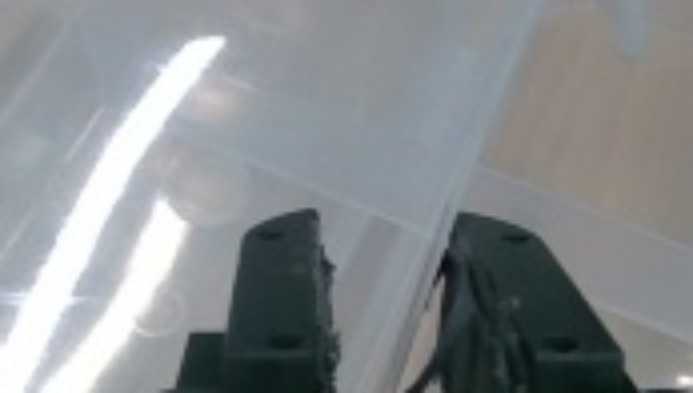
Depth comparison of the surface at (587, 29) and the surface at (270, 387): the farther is the surface at (587, 29).
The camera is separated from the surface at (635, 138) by thirty-six centimetres.
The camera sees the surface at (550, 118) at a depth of thirty-six centimetres.
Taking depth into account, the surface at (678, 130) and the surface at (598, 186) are five centimetres apart.
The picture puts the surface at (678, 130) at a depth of thirty-six centimetres.
